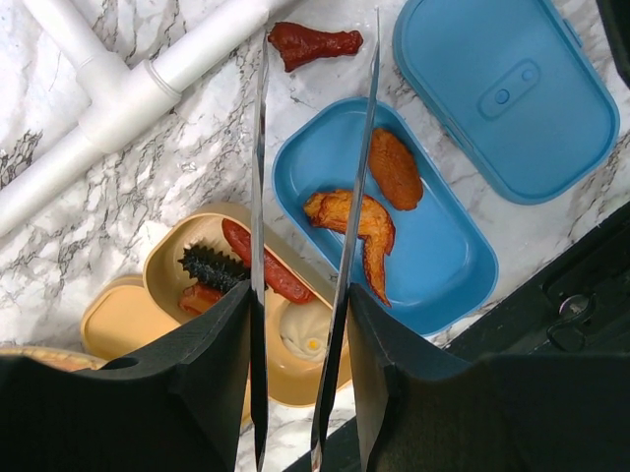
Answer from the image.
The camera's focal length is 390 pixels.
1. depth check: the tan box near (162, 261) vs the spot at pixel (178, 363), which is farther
The tan box near (162, 261).
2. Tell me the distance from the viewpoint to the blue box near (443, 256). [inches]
Roughly 12.7 inches.
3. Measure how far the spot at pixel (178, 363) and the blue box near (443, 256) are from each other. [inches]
Roughly 11.2 inches.
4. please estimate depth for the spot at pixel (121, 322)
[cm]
Roughly 34.7 centimeters.
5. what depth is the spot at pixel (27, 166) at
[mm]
Roughly 307 millimeters.
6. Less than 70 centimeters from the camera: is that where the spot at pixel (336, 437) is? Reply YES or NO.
YES.
